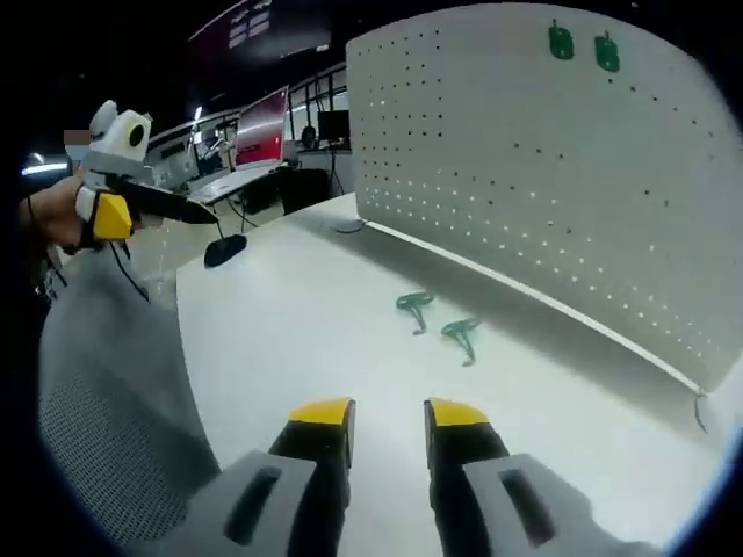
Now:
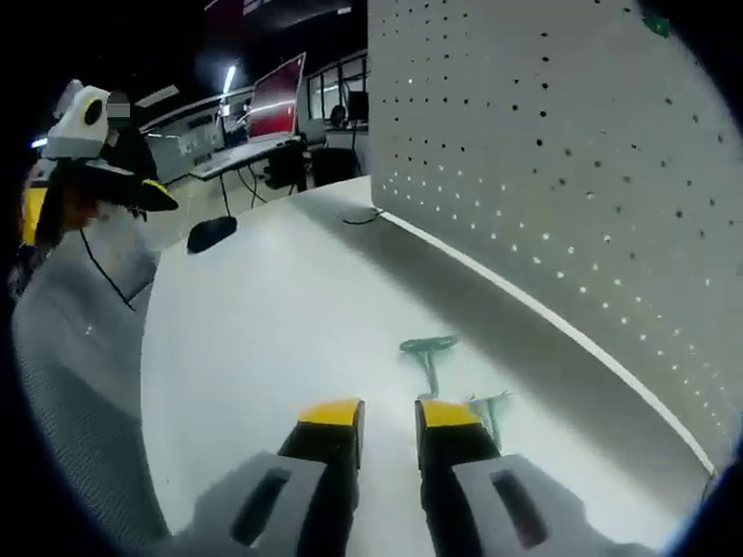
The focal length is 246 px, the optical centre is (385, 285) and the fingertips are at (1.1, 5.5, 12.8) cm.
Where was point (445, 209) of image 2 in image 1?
[422, 215]
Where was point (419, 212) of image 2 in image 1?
[401, 220]
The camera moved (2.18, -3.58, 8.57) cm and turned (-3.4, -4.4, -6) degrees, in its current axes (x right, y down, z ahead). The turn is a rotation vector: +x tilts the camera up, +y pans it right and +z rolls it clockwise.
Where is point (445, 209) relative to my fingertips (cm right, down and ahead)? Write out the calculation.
In image 1: (422, 215)
Lens distortion: small
With the camera's turn undone = (422, 215) rotated by (3.4, 4.4, 6) degrees = (451, 203)
Disparity in x = 451 - 445 = 6 px, too small to triangulate
Estimated depth ≈ 26.4 cm
Right of the camera ≈ 6.7 cm
Down from the camera ≈ -8.6 cm
From the fingertips = (right, down, depth) - fingertips = (6.7, -8.6, 26.4) - (1.1, 5.5, 12.8) = (5.6, -14.1, 13.6) cm
Between the fingers? no
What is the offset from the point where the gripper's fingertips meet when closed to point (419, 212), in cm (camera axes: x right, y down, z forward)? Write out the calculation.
In image 1: (401, 220)
Lens distortion: small
With the camera's turn undone = (401, 220) rotated by (3.4, 4.4, 6) degrees = (428, 207)
Disparity in x = 428 - 419 = 9 px, too small to triangulate
Estimated depth ≈ 30.1 cm
Right of the camera ≈ 4.3 cm
Down from the camera ≈ -9.2 cm
From the fingertips = (right, down, depth) - fingertips = (4.3, -9.2, 30.1) - (1.1, 5.5, 12.8) = (3.2, -14.7, 17.3) cm
Between the fingers? no
